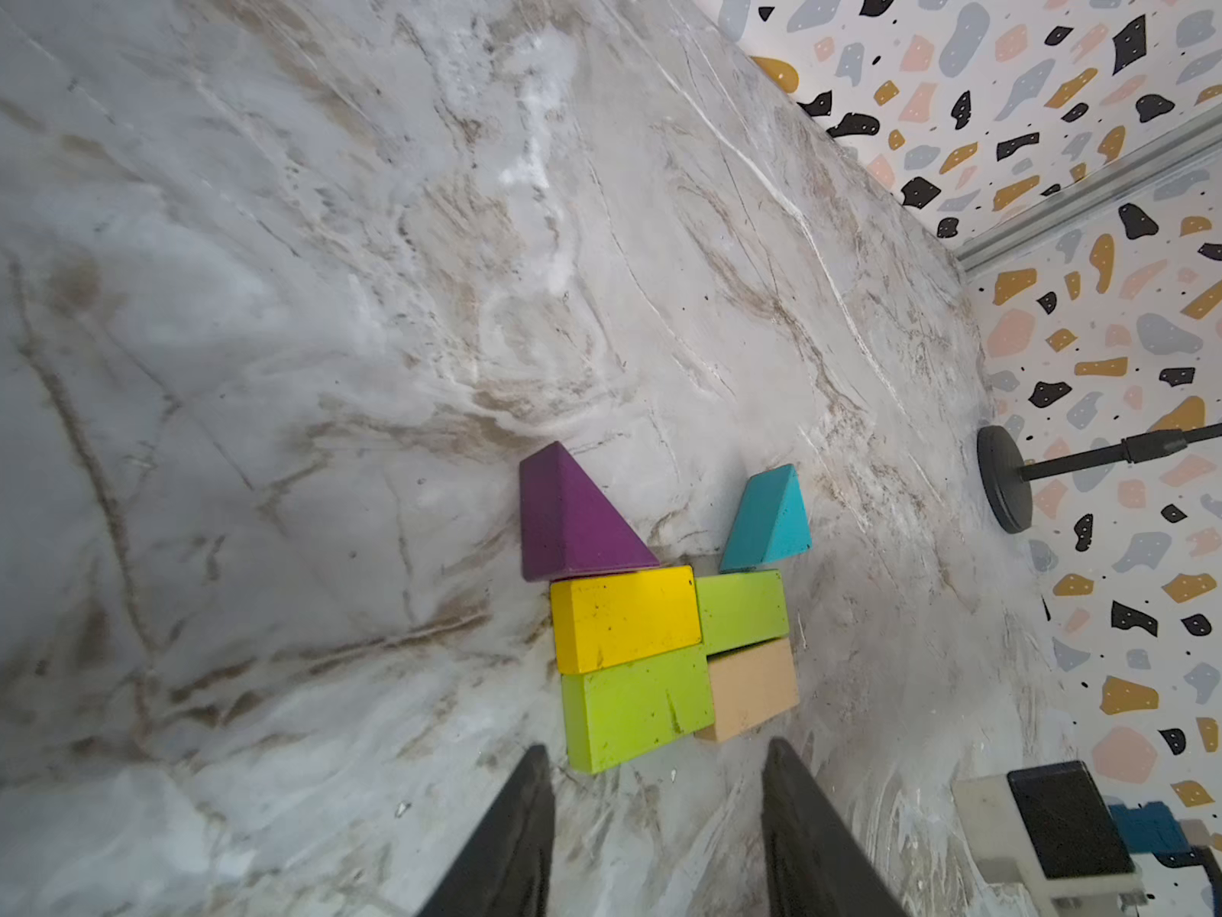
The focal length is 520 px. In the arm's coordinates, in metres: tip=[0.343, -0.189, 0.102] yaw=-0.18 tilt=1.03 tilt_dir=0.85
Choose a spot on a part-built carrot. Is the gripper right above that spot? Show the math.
Part-built carrot: at (629, 620)
Going straight down, the gripper lands at: (465, 734)
Gap right in the image ≈ 0.051 m
Gap up in the image ≈ 0.034 m
Image right, in the arm's axes = (cos(yaw), sin(yaw)) = (cos(-0.18), sin(-0.18)) = (0.984, -0.179)
Image up, in the arm's axes = (-sin(yaw), cos(yaw)) = (0.179, 0.984)
Move = gap right * image right + gap up * image up = 0.051 * (0.984, -0.179) + 0.034 * (0.179, 0.984) = (0.056, 0.024) m
New position = tip + move = (0.343, -0.189) + (0.056, 0.024) = (0.399, -0.165) m
Length of the move = sqrt(0.056^2 + 0.024^2) = 0.061 m
Lined up (within 0.02 m)? 0.061 >= 0.02, so no
